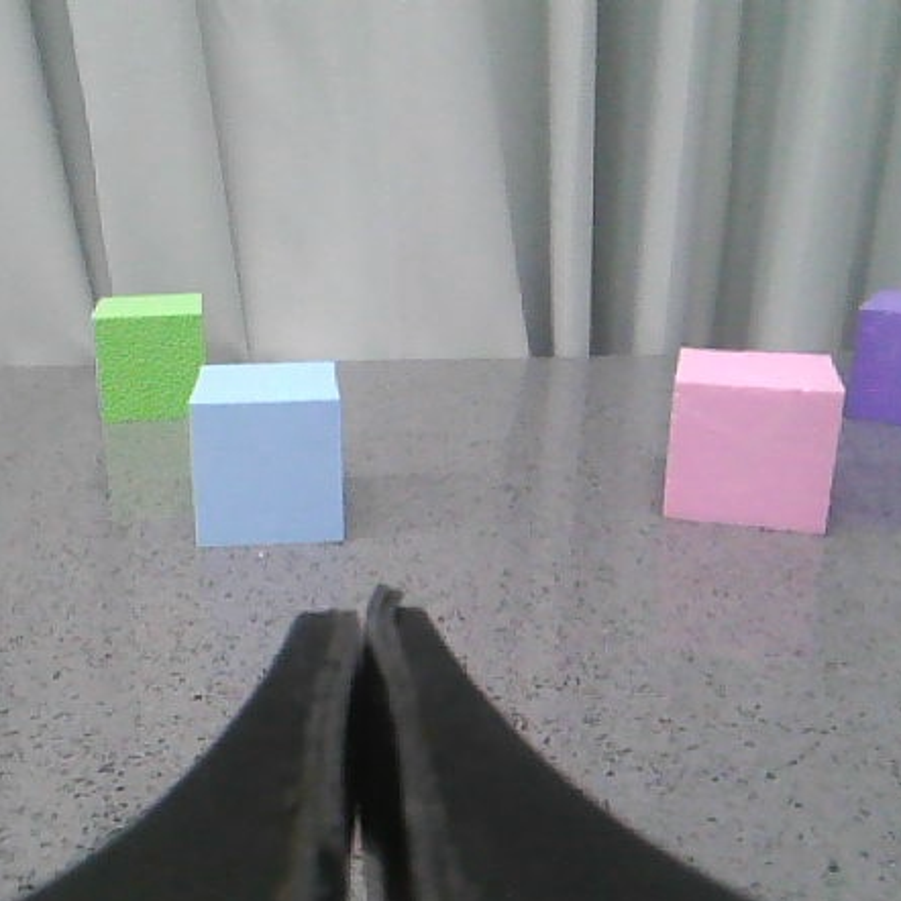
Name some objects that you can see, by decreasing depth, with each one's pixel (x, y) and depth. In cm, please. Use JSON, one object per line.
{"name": "green cube", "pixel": [149, 349], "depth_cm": 56.0}
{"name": "pink cube", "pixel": [753, 441], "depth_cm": 40.2}
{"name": "light blue cube", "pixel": [266, 439], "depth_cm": 39.4}

